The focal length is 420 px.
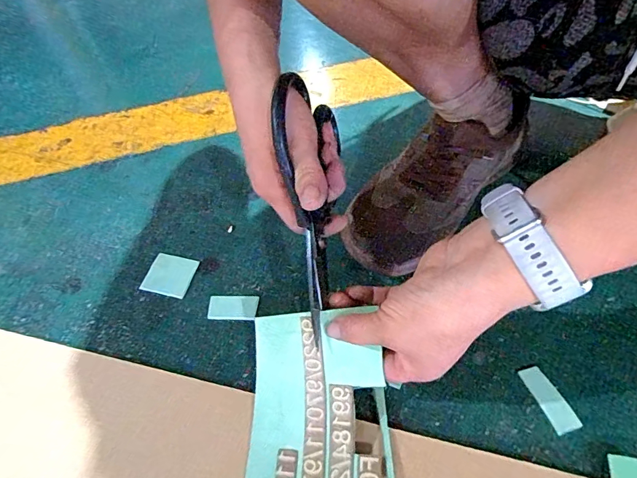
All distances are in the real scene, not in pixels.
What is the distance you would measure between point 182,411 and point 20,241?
0.281m

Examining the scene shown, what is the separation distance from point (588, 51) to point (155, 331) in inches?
16.05

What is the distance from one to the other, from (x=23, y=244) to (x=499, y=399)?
19.21 inches

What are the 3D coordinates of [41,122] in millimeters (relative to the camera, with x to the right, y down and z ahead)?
(-444, -187, 673)

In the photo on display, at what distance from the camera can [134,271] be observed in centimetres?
41.8

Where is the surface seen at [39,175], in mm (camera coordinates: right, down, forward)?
(-352, -80, 529)

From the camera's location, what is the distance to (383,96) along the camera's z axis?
58.0 centimetres

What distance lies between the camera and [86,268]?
426 mm

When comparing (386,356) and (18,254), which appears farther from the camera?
(18,254)

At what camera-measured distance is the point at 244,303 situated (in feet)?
1.263

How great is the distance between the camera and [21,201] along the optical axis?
0.495 metres

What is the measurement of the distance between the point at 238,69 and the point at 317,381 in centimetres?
22.8

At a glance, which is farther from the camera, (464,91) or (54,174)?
(54,174)

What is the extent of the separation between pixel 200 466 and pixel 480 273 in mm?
239

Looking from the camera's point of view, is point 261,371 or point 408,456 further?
point 261,371

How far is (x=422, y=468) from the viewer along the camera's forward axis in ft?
0.946

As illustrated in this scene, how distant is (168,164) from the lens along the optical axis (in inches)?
20.48

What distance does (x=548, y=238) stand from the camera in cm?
20.4

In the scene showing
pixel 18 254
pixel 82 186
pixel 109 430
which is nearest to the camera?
pixel 109 430

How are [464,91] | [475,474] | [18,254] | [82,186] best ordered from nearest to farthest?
[475,474]
[464,91]
[18,254]
[82,186]

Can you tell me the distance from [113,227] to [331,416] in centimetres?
31.5

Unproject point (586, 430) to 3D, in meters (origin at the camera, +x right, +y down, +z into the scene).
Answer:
(0.193, 0.138, 0.301)

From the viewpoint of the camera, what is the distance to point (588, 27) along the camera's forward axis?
276 millimetres
